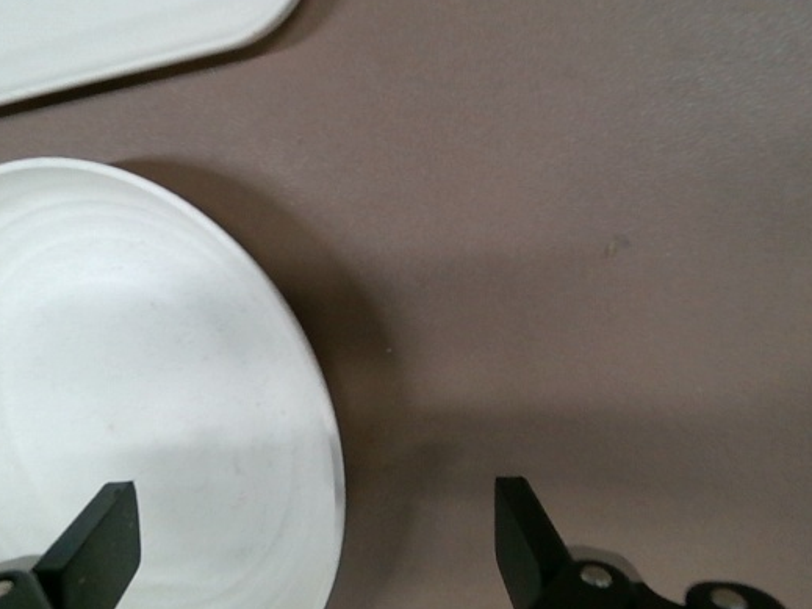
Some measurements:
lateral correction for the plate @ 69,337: Left by 9.4 cm
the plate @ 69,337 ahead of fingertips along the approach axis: 6.0 cm
